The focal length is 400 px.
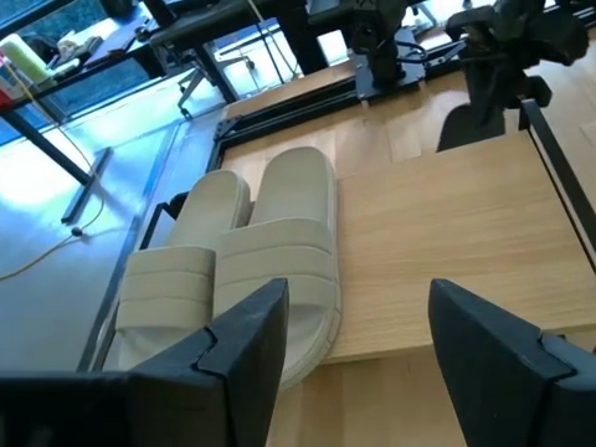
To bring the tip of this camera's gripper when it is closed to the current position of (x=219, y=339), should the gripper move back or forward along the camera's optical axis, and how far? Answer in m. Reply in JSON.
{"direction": "back", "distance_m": 0.039}

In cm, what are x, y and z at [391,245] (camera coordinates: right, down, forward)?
(8.2, 1.9, 34.6)

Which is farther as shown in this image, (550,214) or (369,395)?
(369,395)

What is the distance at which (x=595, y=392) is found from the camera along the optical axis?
0.158 ft

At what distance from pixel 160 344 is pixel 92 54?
210.7cm

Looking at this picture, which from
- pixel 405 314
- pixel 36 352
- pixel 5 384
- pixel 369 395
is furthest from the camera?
pixel 36 352

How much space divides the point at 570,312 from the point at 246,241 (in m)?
0.240

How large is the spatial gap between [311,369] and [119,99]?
393.4cm

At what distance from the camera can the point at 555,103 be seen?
0.563m

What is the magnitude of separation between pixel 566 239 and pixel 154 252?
0.341m

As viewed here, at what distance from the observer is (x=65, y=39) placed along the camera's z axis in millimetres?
2393

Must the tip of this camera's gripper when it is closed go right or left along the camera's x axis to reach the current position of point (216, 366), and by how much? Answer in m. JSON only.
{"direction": "left", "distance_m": 0.030}

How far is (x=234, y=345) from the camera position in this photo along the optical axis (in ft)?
0.221

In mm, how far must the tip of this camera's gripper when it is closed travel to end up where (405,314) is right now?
207

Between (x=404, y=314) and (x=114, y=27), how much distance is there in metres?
2.450

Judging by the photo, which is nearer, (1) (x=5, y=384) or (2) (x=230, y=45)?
(1) (x=5, y=384)

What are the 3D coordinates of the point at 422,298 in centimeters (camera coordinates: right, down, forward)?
(9.6, 5.8, 30.1)

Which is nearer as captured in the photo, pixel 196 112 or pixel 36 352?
pixel 36 352

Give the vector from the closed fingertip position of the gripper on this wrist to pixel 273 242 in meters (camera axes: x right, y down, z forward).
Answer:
(-0.036, -0.005, 0.215)

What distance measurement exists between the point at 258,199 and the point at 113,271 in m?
2.071

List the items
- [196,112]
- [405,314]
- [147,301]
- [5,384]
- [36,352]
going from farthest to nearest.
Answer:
[196,112]
[36,352]
[147,301]
[405,314]
[5,384]

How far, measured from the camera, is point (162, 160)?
9.236ft

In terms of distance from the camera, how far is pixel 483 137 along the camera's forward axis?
1.532 feet

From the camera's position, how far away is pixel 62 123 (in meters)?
3.766

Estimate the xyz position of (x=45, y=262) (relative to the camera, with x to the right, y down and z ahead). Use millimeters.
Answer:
(-1552, 242, 2568)

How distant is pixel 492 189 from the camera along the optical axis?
1.113ft

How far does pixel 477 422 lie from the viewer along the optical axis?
77 mm
